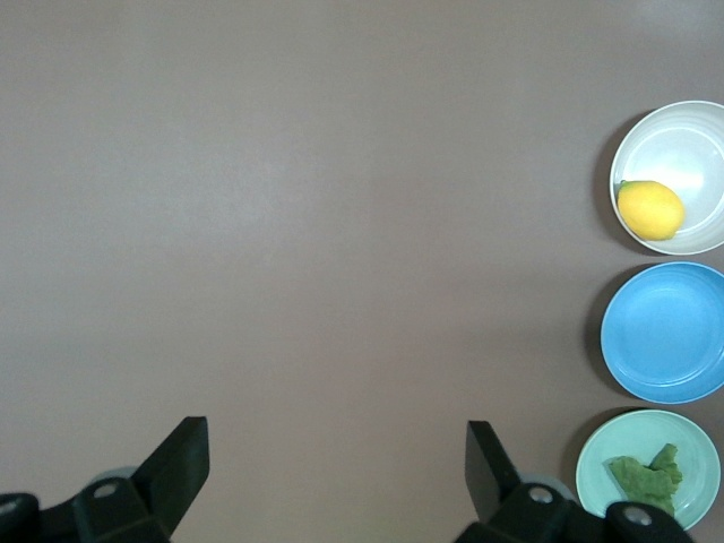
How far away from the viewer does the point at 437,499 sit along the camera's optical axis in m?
0.648

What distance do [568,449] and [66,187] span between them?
32.13 inches

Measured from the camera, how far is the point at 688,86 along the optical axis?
1.895ft

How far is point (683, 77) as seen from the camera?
0.577m

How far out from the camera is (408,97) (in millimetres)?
592

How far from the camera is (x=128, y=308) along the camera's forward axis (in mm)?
637

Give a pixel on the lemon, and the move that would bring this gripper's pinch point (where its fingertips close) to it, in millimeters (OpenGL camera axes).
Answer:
(651, 208), offset (368, 147, -380)

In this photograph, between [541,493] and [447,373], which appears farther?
[447,373]

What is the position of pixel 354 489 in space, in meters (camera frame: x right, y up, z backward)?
(-0.016, -0.318, -0.651)

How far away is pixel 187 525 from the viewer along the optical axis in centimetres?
66.7

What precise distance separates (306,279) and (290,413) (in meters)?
0.199

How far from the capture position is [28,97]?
0.609 metres

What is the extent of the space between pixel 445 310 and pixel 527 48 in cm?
37.0

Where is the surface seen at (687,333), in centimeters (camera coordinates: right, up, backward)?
(44.6, -7.9, -60.2)

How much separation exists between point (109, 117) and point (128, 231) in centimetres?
16.1

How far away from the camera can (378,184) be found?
60.6 centimetres

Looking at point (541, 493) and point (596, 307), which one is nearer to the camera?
point (541, 493)
